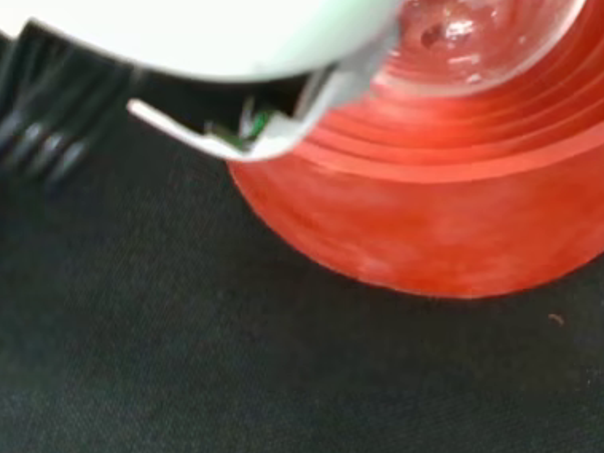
Query: The spot at pixel (x=145, y=155): less than 40 centimetres from camera?
1: No
2: Yes
Result: 2: Yes
Query: Farther one, the spot at pixel (x=432, y=190) or the spot at pixel (x=443, y=45)?
1: the spot at pixel (x=432, y=190)
2: the spot at pixel (x=443, y=45)
Result: 2: the spot at pixel (x=443, y=45)
Query: Tell me the distance from the viewpoint to the spot at pixel (x=24, y=383).
1: 34.9 centimetres
2: 17.8 centimetres
Result: 2: 17.8 centimetres
Query: From where this photo was taken, how far away is the spot at pixel (x=386, y=299)?
1: 62.1 centimetres
2: 17.4 centimetres
3: 26.6 centimetres
4: 40.6 centimetres
Result: 2: 17.4 centimetres
Query: Can you measure the spot at pixel (x=443, y=45) to the spot at pixel (x=24, y=383)?
1: 9.5 centimetres
2: 6.6 centimetres
Result: 1: 9.5 centimetres
Query: What's the range from the camera to the spot at pixel (x=596, y=385)?
1: 16.2 centimetres
2: 33.5 centimetres
Result: 1: 16.2 centimetres
Query: Estimate the distance from the camera to the spot at pixel (x=435, y=90).
1: 31.2 centimetres
2: 15.5 centimetres
Result: 2: 15.5 centimetres
